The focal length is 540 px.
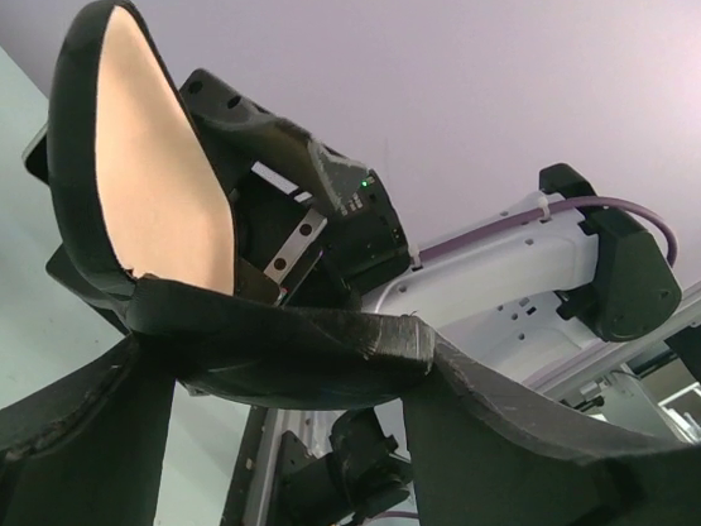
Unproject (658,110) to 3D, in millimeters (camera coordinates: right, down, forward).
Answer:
(409, -204, 768)

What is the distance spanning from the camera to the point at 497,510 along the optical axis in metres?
0.079

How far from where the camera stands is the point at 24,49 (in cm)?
68.5

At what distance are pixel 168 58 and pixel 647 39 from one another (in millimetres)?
625

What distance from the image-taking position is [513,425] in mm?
77

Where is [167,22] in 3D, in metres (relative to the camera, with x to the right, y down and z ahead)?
(-0.241, -0.316, 0.687)

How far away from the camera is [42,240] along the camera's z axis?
0.480 meters

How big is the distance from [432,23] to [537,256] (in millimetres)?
449

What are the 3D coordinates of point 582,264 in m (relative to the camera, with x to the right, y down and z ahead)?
(0.158, 0.001, 0.391)

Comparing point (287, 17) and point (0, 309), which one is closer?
point (0, 309)

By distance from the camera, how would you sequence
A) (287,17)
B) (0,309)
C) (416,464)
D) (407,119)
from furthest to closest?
1. (407,119)
2. (287,17)
3. (0,309)
4. (416,464)

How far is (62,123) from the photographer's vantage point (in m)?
0.098

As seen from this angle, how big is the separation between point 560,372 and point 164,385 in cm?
82.3

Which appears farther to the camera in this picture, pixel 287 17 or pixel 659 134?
pixel 659 134

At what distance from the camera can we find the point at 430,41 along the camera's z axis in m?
0.718

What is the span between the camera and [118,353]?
0.353ft

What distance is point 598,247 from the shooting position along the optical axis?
0.384 meters

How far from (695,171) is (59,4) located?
2.923ft

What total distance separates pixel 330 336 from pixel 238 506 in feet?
1.537

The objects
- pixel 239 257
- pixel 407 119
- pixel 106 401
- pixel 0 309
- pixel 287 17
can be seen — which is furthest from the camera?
pixel 407 119

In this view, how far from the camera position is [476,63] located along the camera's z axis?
731mm

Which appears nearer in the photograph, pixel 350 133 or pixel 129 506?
pixel 129 506

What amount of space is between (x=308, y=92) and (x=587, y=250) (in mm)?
462
